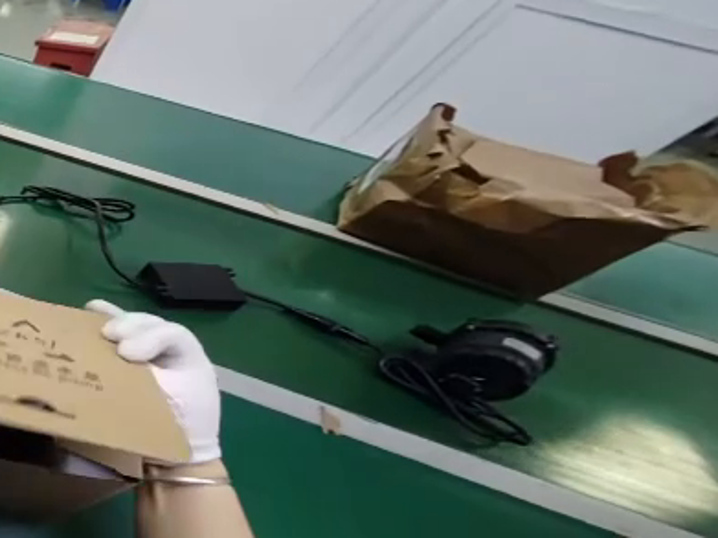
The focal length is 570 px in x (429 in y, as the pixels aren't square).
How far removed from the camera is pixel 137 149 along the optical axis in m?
1.853

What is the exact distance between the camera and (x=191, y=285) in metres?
0.680

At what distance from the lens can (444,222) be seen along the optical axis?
1.083 metres

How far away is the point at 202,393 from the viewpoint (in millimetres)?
389

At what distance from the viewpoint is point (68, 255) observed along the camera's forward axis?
29.80 inches

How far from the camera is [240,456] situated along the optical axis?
57.6cm

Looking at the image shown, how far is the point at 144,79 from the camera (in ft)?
5.860

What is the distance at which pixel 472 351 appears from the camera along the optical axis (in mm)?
795
